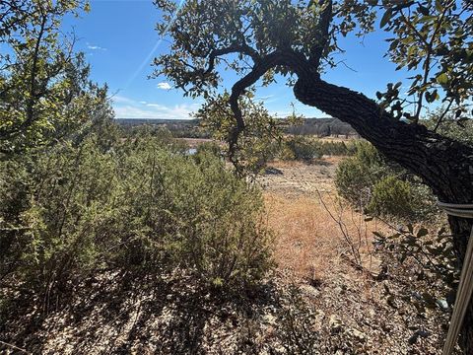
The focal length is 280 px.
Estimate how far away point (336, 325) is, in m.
2.526
